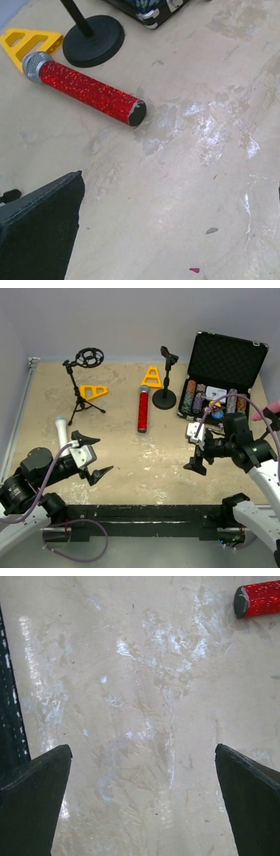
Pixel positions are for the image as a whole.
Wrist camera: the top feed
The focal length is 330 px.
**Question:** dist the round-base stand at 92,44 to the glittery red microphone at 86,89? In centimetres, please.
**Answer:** 11.3 centimetres or so.

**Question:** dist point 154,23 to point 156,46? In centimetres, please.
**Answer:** 3.9 centimetres or so.

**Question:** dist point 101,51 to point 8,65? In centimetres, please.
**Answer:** 19.3 centimetres or so.

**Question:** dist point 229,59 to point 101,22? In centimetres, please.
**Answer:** 24.2 centimetres or so.

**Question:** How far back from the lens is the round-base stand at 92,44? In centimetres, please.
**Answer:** Around 56.7 centimetres.

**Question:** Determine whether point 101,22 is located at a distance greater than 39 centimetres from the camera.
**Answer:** Yes

